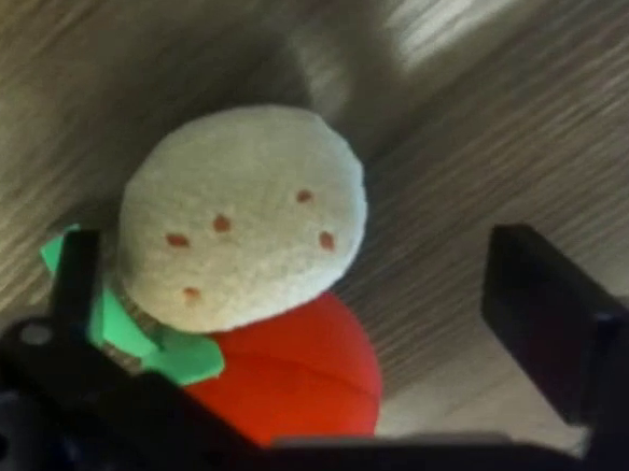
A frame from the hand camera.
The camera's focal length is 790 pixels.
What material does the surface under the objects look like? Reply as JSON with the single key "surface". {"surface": "wood"}
Please report the distance between the lens and the spot at pixel (621, 464). I need it in cm. Looks like 9.1 centimeters.
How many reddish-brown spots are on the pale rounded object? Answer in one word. Five
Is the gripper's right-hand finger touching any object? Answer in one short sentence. No, the right-hand finger isn't touching any object.
What's the z-distance of the beige toy at (241, 219) from the camera? I need it in cm. About 13.8 centimeters.
Taking depth into account, what's the distance between the spot at pixel (267, 461) and the beige toy at (241, 219)? I need it in cm. Just about 5.7 centimeters.
